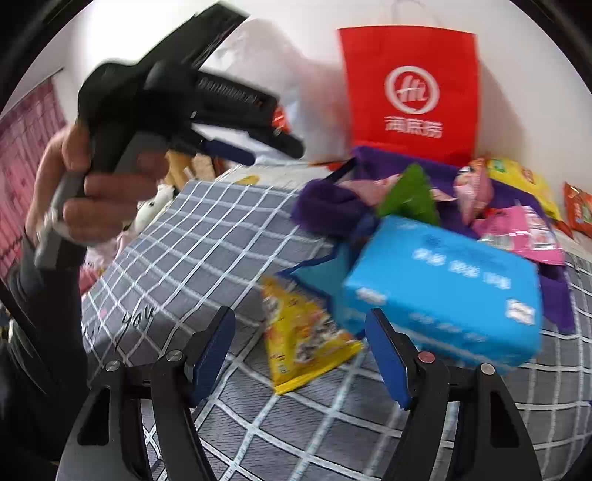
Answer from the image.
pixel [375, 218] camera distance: 20.7 cm
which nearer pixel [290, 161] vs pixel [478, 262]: pixel [478, 262]
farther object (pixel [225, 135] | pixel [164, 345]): pixel [225, 135]
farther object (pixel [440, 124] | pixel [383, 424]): pixel [440, 124]
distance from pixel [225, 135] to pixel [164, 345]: 71.5 cm
